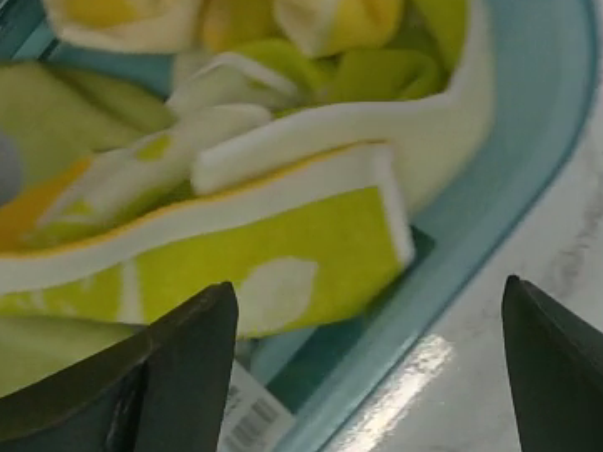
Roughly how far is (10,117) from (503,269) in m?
0.241

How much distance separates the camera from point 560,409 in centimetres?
10.4

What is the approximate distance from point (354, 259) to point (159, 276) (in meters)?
0.073

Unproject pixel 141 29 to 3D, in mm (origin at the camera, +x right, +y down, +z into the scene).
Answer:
(-65, -81, 275)

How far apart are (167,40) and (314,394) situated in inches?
6.19

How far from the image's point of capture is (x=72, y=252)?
8.76 inches

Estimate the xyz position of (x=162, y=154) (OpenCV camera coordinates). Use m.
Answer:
(-0.049, -0.026, 0.240)

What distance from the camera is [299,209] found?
0.241 meters

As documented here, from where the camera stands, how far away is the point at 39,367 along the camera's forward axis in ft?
0.918

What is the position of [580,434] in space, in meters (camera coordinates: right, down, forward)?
(0.042, 0.031, 0.094)

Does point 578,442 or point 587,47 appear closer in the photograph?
point 578,442

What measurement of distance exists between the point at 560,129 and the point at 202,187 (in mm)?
134

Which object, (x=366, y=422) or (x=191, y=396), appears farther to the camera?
(x=366, y=422)

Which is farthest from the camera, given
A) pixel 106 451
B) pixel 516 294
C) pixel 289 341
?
pixel 289 341

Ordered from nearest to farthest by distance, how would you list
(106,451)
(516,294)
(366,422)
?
(106,451) → (516,294) → (366,422)

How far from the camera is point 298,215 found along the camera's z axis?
24.2cm

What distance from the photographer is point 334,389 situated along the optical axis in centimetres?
25.5

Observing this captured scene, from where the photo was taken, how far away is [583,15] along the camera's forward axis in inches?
9.22

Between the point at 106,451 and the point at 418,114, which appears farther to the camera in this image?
the point at 418,114

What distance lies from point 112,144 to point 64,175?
0.138 ft

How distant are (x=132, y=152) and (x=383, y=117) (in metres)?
0.093

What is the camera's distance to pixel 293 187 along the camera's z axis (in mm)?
236

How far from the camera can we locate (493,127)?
246 mm
